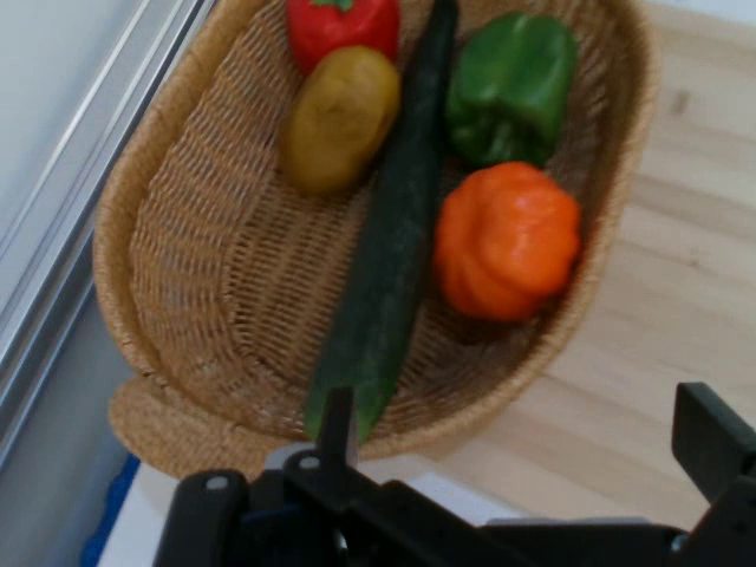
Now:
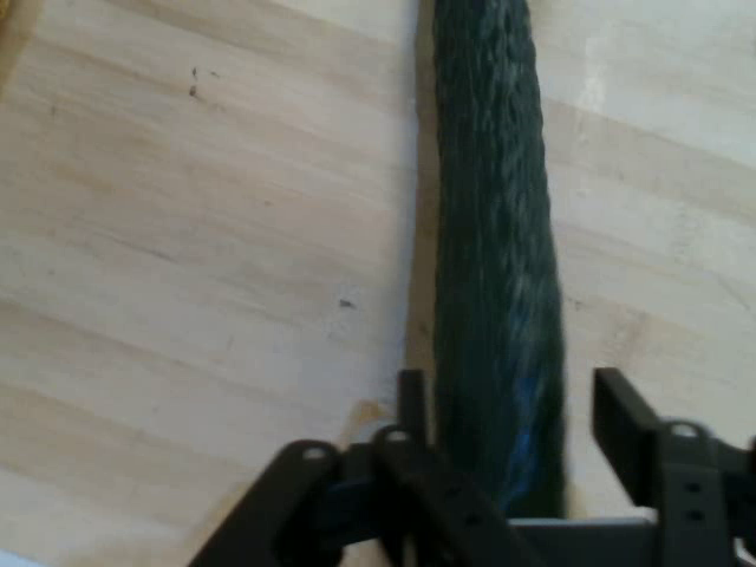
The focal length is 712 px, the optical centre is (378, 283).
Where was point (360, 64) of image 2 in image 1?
out of view
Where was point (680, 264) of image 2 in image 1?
out of view
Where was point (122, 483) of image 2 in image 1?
[675, 515]
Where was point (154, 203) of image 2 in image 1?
[677, 337]
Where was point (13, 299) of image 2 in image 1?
[595, 392]
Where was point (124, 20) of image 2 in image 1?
[647, 219]
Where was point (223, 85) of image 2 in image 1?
[717, 261]
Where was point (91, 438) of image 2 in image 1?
[653, 484]
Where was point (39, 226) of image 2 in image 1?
[606, 347]
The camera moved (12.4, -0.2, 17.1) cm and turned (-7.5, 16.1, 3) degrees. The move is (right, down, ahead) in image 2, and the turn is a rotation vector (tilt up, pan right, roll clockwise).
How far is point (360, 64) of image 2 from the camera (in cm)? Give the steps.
Same point in image 1: out of view, so can't triangulate
Estimated depth ≈ 26.8 cm
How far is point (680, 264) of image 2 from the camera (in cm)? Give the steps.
Same point in image 1: out of view, so can't triangulate
Estimated depth ≈ 25.5 cm
